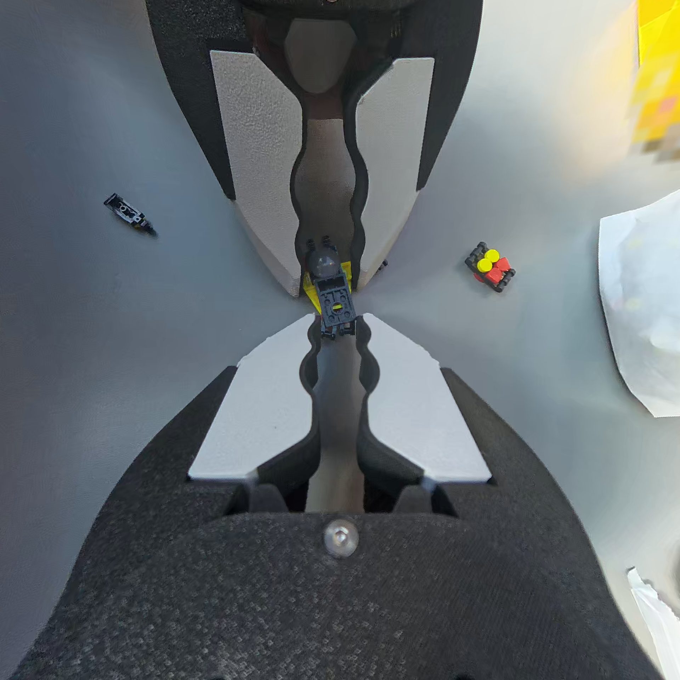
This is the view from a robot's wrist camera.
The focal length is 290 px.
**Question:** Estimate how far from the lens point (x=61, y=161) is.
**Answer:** It's roughly 5.7 inches from the lens.

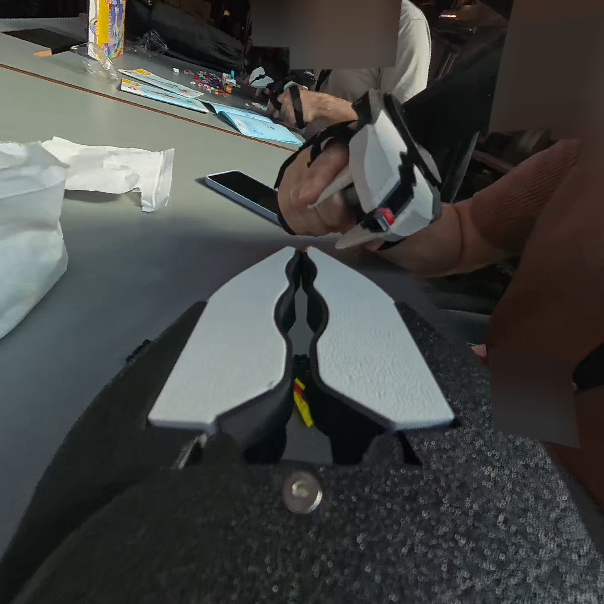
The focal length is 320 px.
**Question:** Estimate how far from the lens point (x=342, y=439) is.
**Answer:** It's roughly 3.0 inches from the lens.

